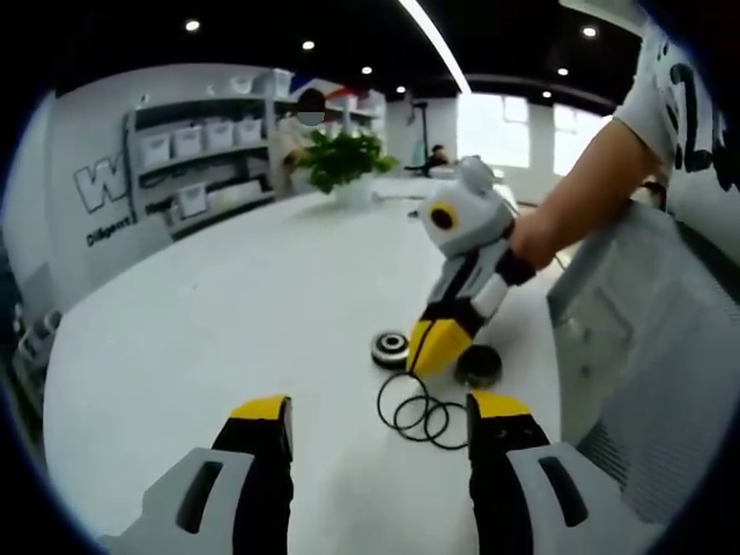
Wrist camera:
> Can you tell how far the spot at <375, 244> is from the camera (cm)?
51.4 cm.
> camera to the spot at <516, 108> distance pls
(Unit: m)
It's roughly 3.214 m from the lens.
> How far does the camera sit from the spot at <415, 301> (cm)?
Somewhere near 32.1 cm.
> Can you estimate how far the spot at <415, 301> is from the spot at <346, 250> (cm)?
About 22.9 cm apart.
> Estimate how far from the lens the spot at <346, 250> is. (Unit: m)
It's about 0.497 m away.
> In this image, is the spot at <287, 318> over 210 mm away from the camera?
Yes
